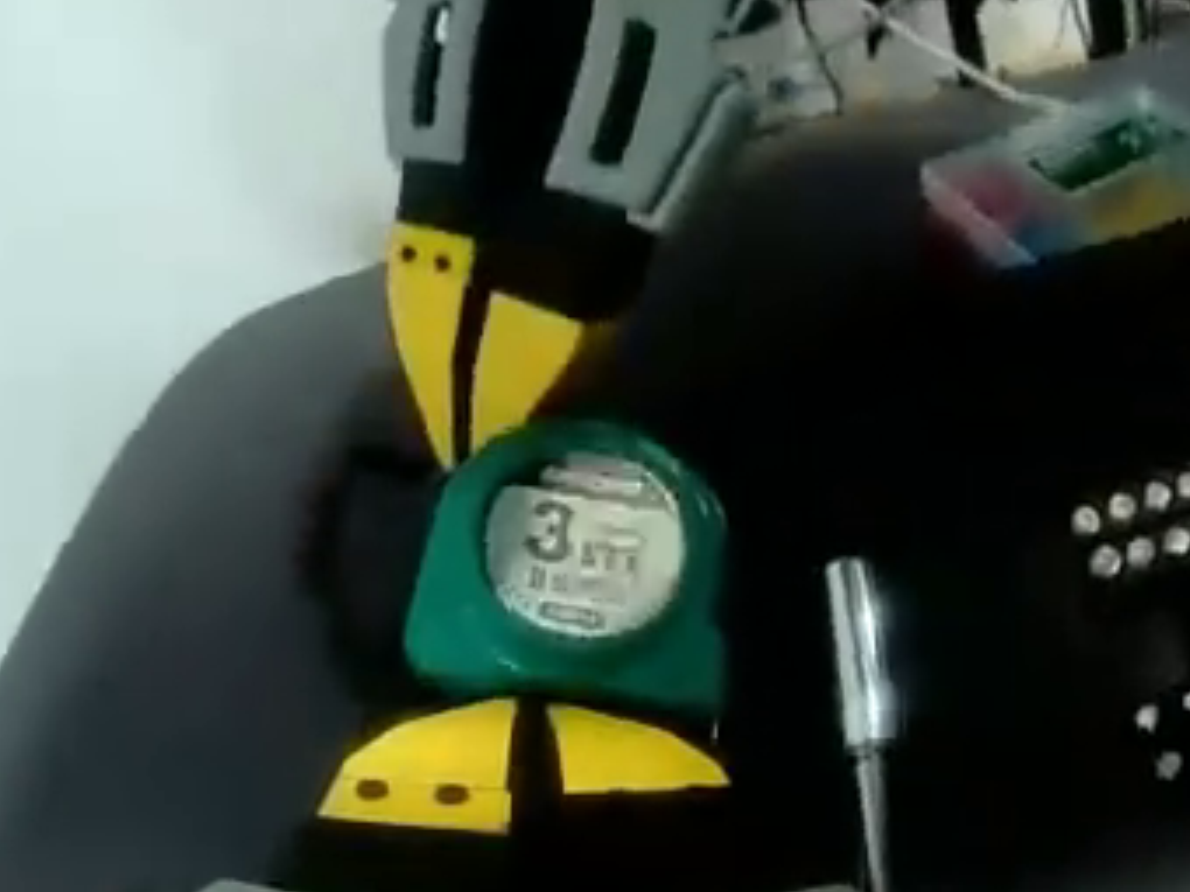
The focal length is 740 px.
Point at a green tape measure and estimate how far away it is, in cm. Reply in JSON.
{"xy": [568, 575], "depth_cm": 12.6}
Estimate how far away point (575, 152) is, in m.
0.128
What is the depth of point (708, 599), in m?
0.123
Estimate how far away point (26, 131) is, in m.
0.327
